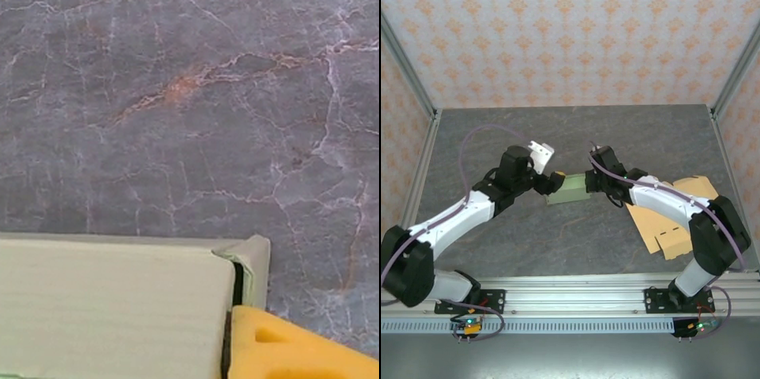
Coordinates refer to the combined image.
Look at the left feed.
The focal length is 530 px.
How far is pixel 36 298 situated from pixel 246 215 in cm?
12.6

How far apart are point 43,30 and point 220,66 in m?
0.086

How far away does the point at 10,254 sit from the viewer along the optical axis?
98 millimetres

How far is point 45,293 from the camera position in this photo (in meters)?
0.088

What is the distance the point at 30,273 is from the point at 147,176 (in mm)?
125

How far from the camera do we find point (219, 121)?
212 mm

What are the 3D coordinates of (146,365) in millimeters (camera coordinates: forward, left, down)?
(74, 6, 23)

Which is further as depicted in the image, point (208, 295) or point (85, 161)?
point (85, 161)

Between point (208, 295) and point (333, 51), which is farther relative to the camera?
point (333, 51)

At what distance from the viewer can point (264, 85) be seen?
210 mm

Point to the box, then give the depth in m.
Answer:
[1, 308], 0.085 m

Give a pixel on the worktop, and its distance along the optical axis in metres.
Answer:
(324, 21), 0.207 metres

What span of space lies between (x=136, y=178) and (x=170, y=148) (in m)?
0.018

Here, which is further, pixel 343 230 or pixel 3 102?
pixel 3 102

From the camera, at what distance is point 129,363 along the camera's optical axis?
7.4 cm

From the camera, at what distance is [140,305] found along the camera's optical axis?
8.5 cm

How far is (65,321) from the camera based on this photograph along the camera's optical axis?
3.21 inches

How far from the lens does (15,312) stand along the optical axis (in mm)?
84

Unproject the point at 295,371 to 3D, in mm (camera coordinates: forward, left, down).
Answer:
(72, -14, 24)
